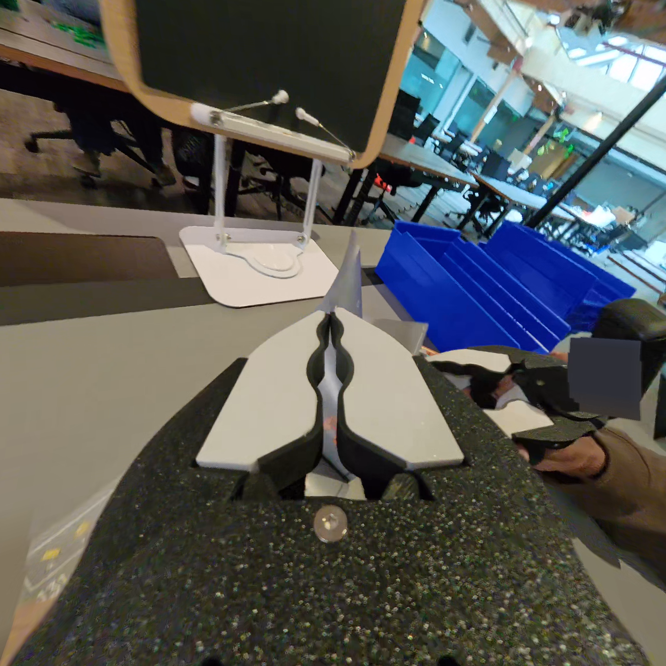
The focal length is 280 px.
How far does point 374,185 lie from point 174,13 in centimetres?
403.1

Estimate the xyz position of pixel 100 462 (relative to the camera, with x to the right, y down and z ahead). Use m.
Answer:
(-0.162, 0.090, 0.195)

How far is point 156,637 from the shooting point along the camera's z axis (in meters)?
0.038

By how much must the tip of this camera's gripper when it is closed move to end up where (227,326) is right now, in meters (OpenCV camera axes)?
(-0.119, 0.002, 0.172)

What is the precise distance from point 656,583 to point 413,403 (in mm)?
499

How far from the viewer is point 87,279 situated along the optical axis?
0.285m

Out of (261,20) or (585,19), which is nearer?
(261,20)

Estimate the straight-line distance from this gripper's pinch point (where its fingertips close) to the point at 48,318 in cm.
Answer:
26.8

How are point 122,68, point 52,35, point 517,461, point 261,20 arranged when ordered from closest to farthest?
point 517,461 → point 122,68 → point 261,20 → point 52,35

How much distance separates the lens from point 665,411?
835 millimetres

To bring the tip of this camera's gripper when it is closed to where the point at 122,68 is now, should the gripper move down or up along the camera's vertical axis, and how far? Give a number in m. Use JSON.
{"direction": "up", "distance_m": 0.213}

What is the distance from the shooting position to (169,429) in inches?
2.82

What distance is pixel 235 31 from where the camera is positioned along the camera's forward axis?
26.1 cm

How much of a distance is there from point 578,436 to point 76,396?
1.283ft

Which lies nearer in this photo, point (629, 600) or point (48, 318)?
point (48, 318)

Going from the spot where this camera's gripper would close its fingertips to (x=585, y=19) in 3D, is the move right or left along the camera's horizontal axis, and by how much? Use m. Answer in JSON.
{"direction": "right", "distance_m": 3.586}

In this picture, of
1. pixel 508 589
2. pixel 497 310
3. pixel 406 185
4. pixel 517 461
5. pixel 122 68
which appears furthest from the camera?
pixel 406 185

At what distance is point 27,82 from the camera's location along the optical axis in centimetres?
95.7

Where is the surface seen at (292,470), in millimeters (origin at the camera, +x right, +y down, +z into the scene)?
(-10, 35, 71)

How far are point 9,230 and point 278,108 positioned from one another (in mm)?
311

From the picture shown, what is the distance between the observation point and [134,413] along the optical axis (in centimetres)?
22.3

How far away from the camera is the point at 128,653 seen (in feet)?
0.121

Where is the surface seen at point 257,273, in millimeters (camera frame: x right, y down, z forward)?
(-106, -83, 393)

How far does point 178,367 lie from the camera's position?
0.859 ft

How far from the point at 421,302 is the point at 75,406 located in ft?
1.427

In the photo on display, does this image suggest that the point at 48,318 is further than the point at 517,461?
Yes

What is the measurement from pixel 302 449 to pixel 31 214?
43.7 centimetres
